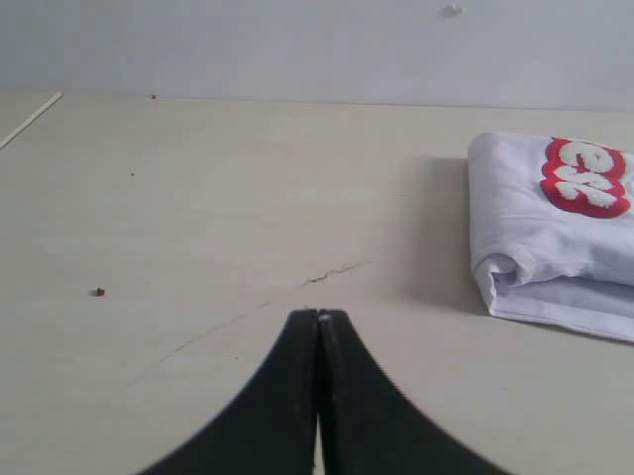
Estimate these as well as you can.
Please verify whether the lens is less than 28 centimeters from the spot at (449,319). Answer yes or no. No.
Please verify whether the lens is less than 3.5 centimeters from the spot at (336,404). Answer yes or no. No.
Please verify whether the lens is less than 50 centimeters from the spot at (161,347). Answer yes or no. Yes.
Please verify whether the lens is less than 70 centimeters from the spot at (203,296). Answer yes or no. Yes.
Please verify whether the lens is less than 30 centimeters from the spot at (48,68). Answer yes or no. No.
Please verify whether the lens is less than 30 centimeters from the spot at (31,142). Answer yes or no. No.
